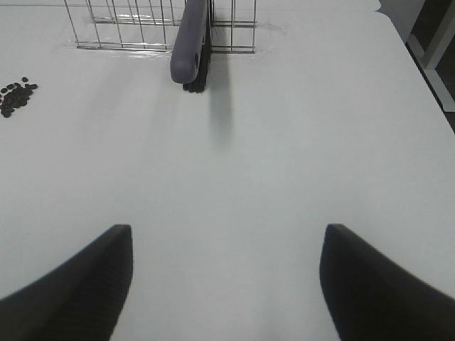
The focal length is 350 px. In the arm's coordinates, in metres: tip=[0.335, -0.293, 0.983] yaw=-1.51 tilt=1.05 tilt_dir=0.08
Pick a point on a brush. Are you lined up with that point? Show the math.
Brush: at (193, 42)
Spot straight below the gripper: below the image
Offset right in the image ≈ -0.034 m
Offset up in the image ≈ 0.290 m
Image right, in the arm's axes = (cos(yaw), sin(yaw)) = (cos(-1.51), sin(-1.51)) = (0.061, -0.998)
Image up, in the arm's axes = (-sin(yaw), cos(yaw)) = (0.998, 0.061)
Move = offset right · image right + offset up · image up = -0.034 · (0.061, -0.998) + 0.290 · (0.998, 0.061) = (0.287, 0.052) m
Target = tip + move = (0.335, -0.293) + (0.287, 0.052) = (0.622, -0.241) m
Distance to move = √(0.287² + 0.052²) = 0.292 m
Lined up (within 0.02 m)? 0.292 ≥ 0.02, so no
